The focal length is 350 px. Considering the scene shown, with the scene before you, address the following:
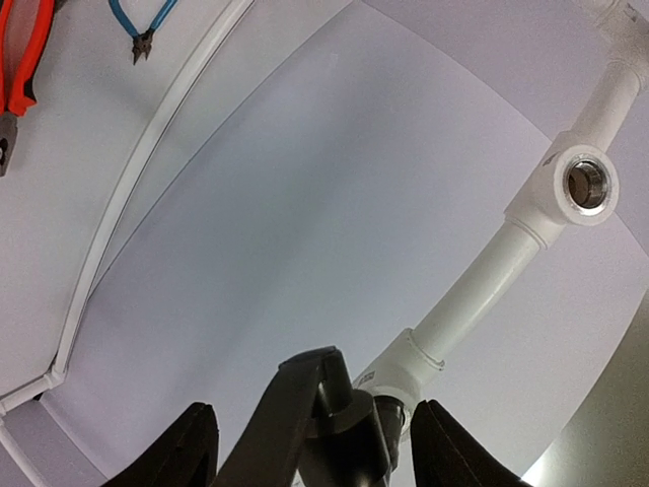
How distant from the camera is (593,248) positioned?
0.561m

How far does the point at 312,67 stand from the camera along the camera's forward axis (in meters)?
0.601

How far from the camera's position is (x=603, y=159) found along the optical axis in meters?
0.120

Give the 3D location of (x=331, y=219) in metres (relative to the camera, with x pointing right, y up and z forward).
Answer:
(0.023, 0.041, 0.581)

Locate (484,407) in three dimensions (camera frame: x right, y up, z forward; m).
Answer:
(0.312, -0.305, 0.552)

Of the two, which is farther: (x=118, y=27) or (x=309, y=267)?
(x=309, y=267)

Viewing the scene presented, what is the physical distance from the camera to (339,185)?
585 mm

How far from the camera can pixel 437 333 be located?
178mm

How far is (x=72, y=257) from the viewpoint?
44.2 centimetres

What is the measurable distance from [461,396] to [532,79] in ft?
1.913

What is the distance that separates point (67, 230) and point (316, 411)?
0.470m

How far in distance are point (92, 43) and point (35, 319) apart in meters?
0.438

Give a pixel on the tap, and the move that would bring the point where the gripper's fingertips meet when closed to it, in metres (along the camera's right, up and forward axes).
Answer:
(304, 398), offset (-0.002, 0.017, -0.019)

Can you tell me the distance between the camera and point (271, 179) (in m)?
0.589

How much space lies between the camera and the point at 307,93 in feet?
1.961

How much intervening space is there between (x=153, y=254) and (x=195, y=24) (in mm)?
399

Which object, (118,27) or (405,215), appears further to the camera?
(405,215)
